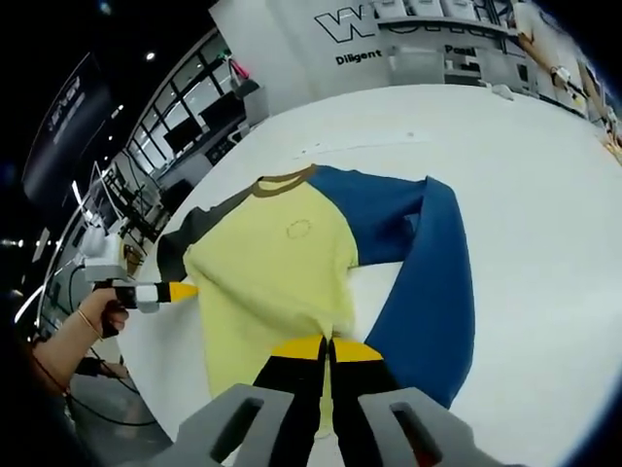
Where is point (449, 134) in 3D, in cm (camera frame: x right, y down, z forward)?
(23.8, -20.4, 29.2)

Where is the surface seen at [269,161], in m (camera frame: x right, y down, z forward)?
(-0.133, -0.205, 0.471)

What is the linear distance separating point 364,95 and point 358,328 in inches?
32.11

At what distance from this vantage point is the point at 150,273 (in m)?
0.384

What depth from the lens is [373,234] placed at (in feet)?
0.668

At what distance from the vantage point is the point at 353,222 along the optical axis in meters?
0.221

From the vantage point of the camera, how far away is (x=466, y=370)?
10.0 centimetres

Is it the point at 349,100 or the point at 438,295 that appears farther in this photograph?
the point at 349,100

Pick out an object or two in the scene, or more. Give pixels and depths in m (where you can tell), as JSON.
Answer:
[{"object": "garment", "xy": [301, 263], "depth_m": 0.210}, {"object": "counter", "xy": [525, 175]}]

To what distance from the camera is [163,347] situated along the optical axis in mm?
218

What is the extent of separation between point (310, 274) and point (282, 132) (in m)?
0.599

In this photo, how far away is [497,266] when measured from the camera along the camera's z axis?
14.0 cm

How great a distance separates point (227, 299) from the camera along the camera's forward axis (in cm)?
21.1

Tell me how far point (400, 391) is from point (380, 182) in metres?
0.247

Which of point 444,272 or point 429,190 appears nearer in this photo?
point 444,272

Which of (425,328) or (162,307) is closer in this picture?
(425,328)

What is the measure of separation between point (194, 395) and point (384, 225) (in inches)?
11.67

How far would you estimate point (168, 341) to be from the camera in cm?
22.2
